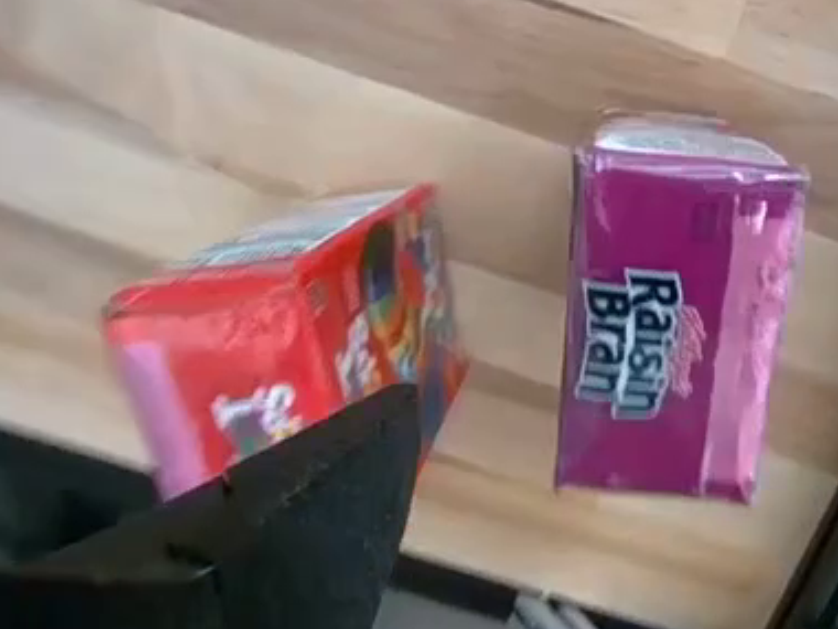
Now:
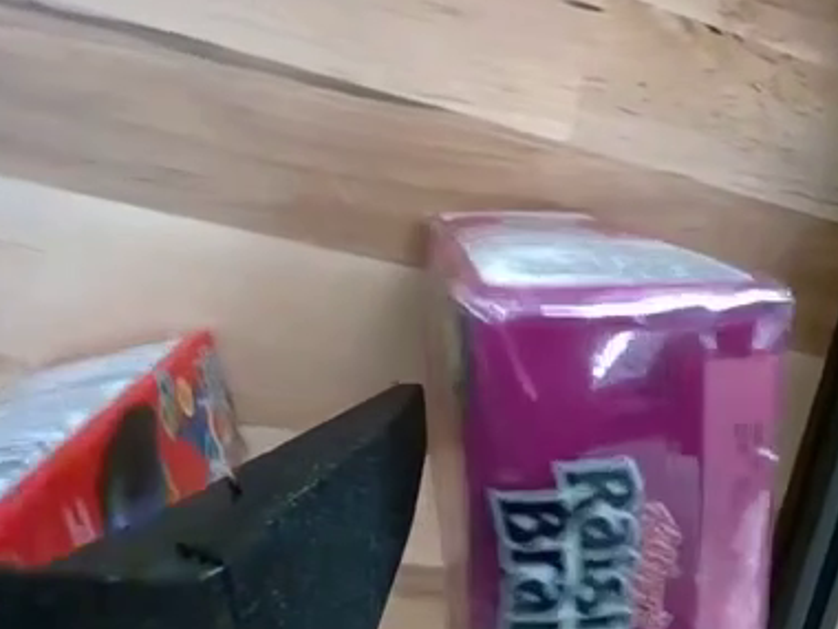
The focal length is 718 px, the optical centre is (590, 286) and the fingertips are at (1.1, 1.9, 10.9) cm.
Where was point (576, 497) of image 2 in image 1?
[636, 293]
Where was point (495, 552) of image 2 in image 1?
[587, 323]
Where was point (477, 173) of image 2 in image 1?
[644, 80]
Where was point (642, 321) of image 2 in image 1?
[690, 181]
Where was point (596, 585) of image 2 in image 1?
[644, 355]
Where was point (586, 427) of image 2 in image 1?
[647, 248]
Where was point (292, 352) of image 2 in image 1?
[489, 209]
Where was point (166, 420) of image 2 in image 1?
[400, 237]
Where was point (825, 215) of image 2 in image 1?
out of view
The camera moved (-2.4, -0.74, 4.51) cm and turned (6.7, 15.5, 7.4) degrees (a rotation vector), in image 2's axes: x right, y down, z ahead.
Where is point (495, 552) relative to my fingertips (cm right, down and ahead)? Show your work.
Same point in image 1: (587, 323)
Lens distortion: small
Without the rotation = (587, 323) rotated by (-6.7, -15.5, -7.4) degrees = (397, 425)
Parallax in y = 425 − 552 = -127 px
Pixels from centre = 425 − 286 = 139 px
Depth = (focal length × move down − pixels from centre × move ahead) / parallax = (718 × (-0.74) − 139 × 4.51) / (-127) = (-531.32 − 626.89) / (-127) = -1158.21 / (-127) = 9.1 cm
Right of the camera = (x − centre x) × depth / focal length = (495 − 590) × 9.1 / 718 = -1.2 cm
Down from the camera = (y − centre y) × depth / focal length = (552 − 286) × 9.1 / 718 = 3.4 cm
Offset = (right, down, depth) − fingertips = (-1.2, 3.4, 9.1) − (1.1, 1.9, 10.9) = (-2.3, 1.5, -1.8) cm
Between the fingers? maybe
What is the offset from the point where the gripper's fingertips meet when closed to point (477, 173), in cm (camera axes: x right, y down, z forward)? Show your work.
Same point in image 1: (644, 80)
Lens distortion: small
Without the rotation = (644, 80) rotated by (-6.7, -15.5, -7.4) degrees = (428, 173)
Parallax in x = 428 − 477 = -49 px
Pixels from centre = 428 − 590 = -162 px
Depth = (focal length × move right − pixels from centre × move ahead) / parallax = (718 × (-2.4) − (-162) × 4.51) / (-49) = (-1723.2 − (-730.62)) / (-49) = -992.58 / (-49) = 20.3 cm
Right of the camera = (x − centre x) × depth / focal length = (477 − 590) × 20.3 / 718 = -3.2 cm
Down from the camera = (y − centre y) × depth / focal length = (173 − 286) × 20.3 / 718 = -3.2 cm
Offset = (right, down, depth) − fingertips = (-3.2, -3.2, 20.3) − (1.1, 1.9, 10.9) = (-4.3, -5.1, 9.4) cm
Between the fingers? no
